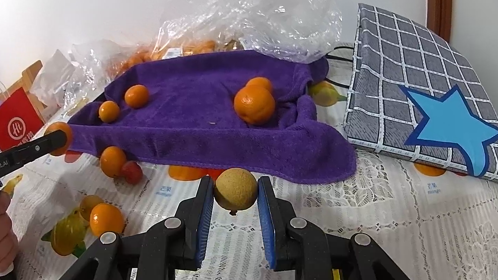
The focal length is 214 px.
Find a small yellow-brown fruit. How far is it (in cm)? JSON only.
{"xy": [235, 192], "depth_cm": 11.1}
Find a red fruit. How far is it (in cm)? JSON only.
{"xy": [132, 172], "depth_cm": 19.2}
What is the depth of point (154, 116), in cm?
28.5
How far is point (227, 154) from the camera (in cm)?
18.7
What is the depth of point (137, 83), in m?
0.39
